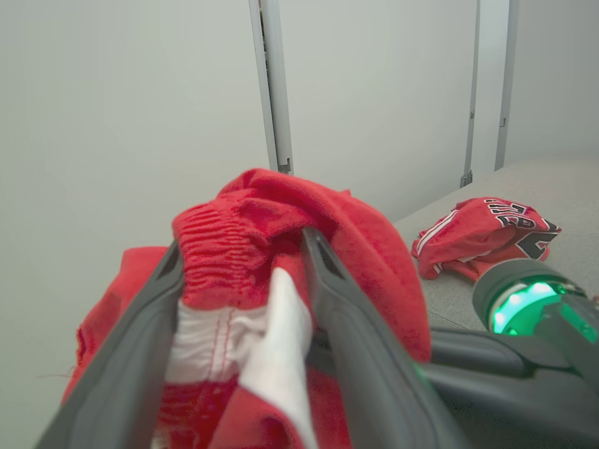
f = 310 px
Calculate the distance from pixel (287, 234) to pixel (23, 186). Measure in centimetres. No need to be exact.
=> Roughly 54 centimetres.
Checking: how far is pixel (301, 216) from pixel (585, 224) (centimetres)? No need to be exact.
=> It's about 70 centimetres.
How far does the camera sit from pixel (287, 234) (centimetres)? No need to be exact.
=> Close to 10 centimetres.
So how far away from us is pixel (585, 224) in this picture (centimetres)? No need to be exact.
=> The camera is 59 centimetres from pixel (585, 224).
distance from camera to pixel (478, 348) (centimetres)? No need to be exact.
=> Roughly 9 centimetres from the viewpoint.
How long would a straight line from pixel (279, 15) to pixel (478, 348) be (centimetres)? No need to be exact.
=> Looks like 77 centimetres.
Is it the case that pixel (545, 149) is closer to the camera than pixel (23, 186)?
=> No.
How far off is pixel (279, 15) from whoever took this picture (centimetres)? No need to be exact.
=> The camera is 66 centimetres from pixel (279, 15).
